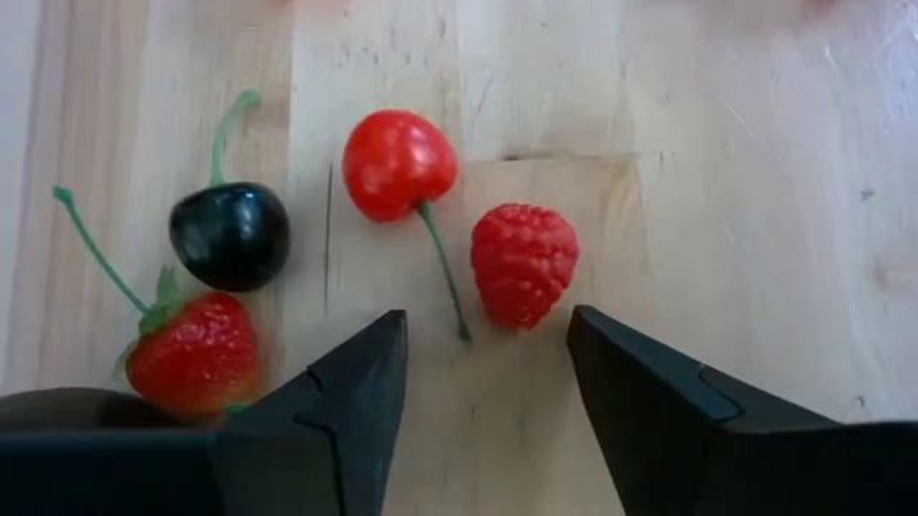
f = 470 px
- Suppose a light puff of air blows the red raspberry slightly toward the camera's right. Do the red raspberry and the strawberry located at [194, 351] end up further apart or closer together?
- further apart
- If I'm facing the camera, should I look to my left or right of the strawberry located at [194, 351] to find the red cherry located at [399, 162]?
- left
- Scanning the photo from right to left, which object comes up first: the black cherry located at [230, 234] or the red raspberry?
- the red raspberry
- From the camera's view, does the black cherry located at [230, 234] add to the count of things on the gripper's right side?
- no
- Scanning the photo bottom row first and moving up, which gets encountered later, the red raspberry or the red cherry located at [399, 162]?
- the red cherry
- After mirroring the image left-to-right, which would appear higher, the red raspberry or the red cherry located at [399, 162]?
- the red cherry
